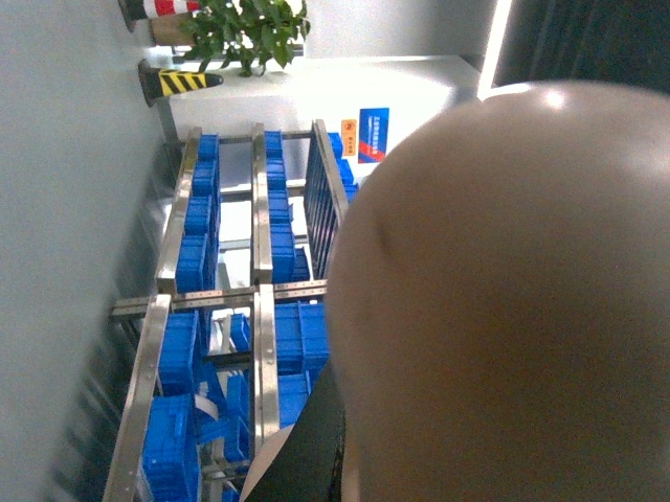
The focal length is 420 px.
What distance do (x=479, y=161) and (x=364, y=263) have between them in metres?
0.023

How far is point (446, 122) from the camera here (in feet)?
0.222

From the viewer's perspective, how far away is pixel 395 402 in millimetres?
63

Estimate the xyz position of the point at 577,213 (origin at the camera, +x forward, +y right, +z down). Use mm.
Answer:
(53, 29, -6)

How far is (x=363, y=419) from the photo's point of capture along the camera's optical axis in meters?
0.069

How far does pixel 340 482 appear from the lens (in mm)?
76

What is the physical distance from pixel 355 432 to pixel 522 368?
0.105 feet

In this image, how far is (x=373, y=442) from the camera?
0.222ft

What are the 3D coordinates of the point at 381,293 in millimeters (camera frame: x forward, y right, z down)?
(64, 5, 5)

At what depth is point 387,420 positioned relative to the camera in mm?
64

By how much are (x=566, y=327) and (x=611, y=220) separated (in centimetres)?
1.5

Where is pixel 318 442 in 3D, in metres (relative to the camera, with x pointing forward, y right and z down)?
(0.085, -0.005, 0.037)

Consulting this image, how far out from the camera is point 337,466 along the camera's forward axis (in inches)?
3.07

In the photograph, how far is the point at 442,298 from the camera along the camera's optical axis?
0.057 m

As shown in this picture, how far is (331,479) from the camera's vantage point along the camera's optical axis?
0.076 m

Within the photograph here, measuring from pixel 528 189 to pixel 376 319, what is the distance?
1.11 inches

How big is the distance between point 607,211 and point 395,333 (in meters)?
0.032
